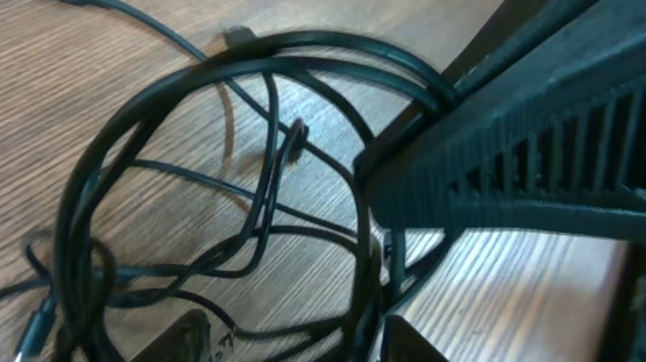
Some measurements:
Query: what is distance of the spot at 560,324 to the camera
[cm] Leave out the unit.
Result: 38.5
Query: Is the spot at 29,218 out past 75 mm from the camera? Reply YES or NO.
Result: YES
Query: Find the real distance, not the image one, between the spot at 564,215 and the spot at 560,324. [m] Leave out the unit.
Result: 0.345
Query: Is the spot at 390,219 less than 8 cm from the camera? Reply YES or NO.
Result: NO
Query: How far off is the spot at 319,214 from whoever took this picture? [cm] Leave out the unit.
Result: 25.4
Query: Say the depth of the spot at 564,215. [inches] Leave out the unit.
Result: 3.8
